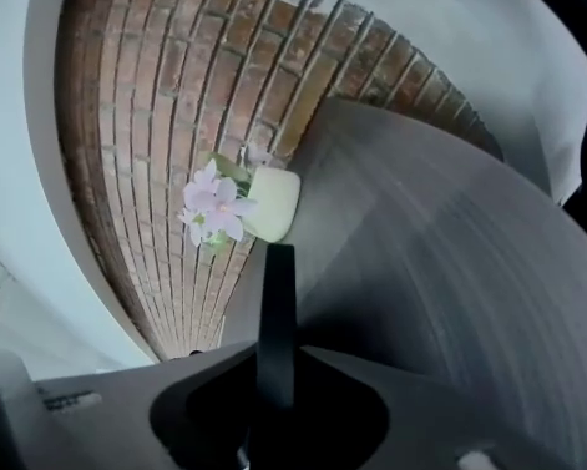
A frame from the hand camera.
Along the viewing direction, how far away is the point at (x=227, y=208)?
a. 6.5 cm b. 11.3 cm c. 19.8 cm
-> c. 19.8 cm
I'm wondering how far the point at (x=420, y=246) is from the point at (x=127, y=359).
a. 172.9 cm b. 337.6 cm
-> b. 337.6 cm
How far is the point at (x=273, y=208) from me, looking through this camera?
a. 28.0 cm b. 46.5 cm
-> a. 28.0 cm
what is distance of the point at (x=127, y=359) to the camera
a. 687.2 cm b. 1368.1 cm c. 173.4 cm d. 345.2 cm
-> c. 173.4 cm
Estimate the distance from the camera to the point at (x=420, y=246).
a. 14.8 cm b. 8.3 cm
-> b. 8.3 cm
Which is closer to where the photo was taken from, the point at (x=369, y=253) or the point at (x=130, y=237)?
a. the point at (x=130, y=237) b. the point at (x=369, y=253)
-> b. the point at (x=369, y=253)
